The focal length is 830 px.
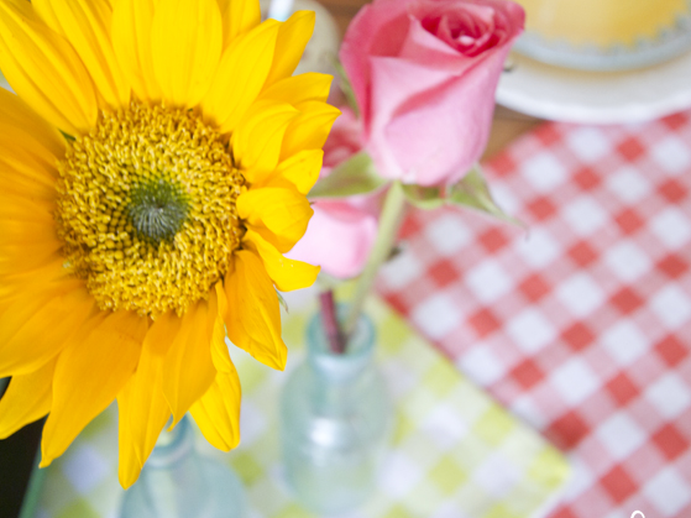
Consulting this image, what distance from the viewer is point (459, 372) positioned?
531mm

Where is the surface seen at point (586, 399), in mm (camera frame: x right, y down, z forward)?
(154, 90, 531)

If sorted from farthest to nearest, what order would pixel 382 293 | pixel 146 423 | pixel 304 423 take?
pixel 382 293 > pixel 304 423 > pixel 146 423

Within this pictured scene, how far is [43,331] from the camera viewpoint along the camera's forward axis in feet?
0.79

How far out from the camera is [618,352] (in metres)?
0.54

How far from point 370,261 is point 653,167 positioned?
359mm

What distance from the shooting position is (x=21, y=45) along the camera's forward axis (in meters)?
0.25

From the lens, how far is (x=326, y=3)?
0.65m

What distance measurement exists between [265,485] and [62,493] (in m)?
0.12

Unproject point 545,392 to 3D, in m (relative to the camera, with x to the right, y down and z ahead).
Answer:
(0.13, 0.09, 0.53)

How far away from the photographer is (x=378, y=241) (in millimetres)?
318

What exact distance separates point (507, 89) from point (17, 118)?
0.39m

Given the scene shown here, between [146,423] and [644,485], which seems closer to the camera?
[146,423]

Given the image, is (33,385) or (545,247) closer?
(33,385)

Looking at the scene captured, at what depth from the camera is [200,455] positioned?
1.41 feet

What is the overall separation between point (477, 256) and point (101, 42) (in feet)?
1.19

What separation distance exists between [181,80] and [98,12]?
3 centimetres

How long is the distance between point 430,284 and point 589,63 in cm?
20

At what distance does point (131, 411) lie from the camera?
0.24 m

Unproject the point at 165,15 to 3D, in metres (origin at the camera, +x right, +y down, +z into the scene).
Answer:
(-0.05, -0.07, 0.25)

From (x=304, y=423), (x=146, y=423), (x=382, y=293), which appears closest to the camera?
(x=146, y=423)

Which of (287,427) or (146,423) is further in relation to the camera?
(287,427)

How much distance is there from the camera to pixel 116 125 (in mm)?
274
